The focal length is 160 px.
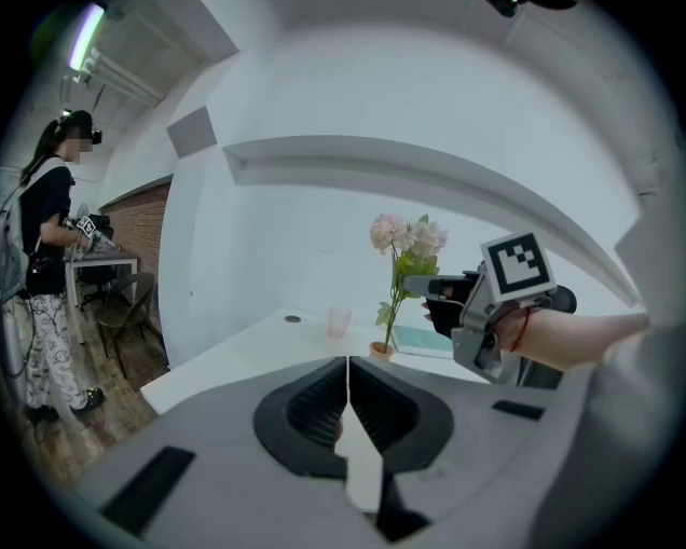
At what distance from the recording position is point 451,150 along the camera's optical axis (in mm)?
441

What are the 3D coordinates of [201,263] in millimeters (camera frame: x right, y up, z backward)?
(-689, 51, -645)

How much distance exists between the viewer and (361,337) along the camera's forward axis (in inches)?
23.45

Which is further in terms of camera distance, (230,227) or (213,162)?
(230,227)

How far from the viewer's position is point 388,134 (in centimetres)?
47.0

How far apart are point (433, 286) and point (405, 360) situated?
0.391 m

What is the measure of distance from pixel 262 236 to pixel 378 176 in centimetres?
60.5

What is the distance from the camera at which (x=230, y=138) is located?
1.851ft

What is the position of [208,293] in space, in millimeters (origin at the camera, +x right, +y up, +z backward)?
(-701, -103, -709)

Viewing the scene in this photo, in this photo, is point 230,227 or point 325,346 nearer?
point 325,346

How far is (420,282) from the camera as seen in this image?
20.8cm

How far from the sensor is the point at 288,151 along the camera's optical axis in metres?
0.636

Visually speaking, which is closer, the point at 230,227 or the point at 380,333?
the point at 380,333

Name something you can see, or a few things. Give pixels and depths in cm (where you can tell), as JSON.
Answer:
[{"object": "person", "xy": [46, 279]}, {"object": "flowers", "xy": [408, 237], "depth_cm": 21.5}, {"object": "pink cup", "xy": [339, 320], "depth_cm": 54.3}]

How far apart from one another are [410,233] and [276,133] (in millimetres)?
729

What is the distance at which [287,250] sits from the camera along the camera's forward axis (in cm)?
72.0

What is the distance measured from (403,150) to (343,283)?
59.1 centimetres

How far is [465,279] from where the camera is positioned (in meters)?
0.154
